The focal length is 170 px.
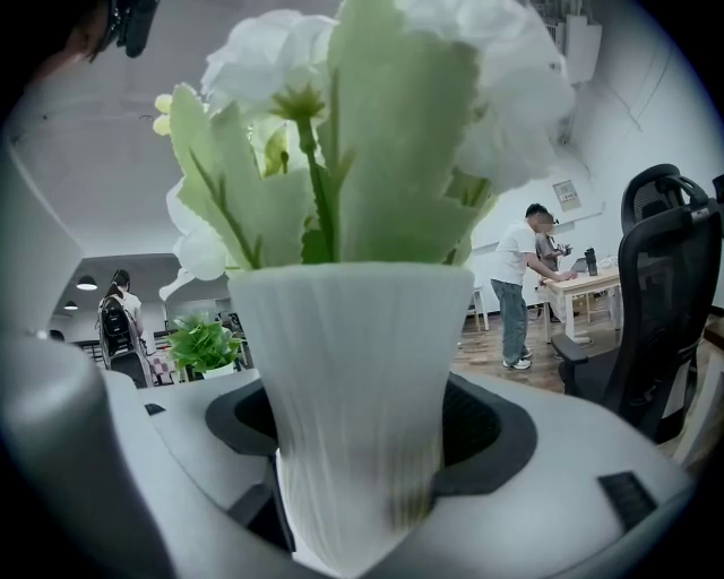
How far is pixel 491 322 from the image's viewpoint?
8.969 ft

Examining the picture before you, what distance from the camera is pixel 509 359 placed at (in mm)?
1293

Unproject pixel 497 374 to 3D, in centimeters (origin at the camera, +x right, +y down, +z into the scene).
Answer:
(126.2, 84.6, 128.4)

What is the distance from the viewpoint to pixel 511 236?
1.239 m

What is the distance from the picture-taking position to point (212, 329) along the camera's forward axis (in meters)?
0.361

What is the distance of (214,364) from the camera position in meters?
0.366

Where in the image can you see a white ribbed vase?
(351,338)

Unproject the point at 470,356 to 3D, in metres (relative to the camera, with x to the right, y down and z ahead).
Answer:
(1.303, 0.874, 1.839)

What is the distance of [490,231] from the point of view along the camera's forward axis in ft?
9.859

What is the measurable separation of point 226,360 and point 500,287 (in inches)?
75.17

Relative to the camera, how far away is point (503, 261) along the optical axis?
129.4 centimetres

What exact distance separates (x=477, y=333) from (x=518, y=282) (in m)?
1.579

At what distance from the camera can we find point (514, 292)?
1.241m
